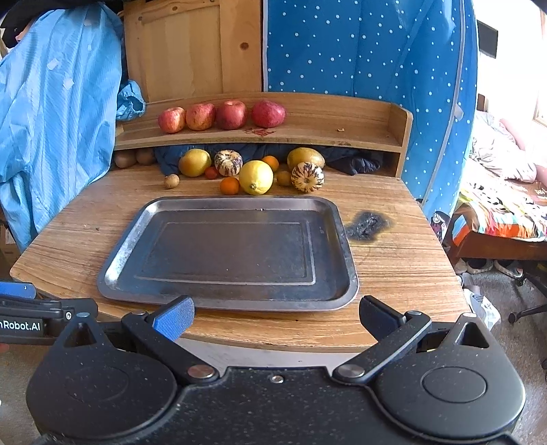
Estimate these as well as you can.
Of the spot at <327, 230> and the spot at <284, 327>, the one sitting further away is the spot at <327, 230>.
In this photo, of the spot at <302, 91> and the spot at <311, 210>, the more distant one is the spot at <302, 91>.
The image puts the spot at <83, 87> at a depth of 39.1 centimeters.
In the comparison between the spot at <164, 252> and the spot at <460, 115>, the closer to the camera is the spot at <164, 252>.
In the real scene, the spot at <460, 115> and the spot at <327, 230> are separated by 42.0 centimeters, point to point.
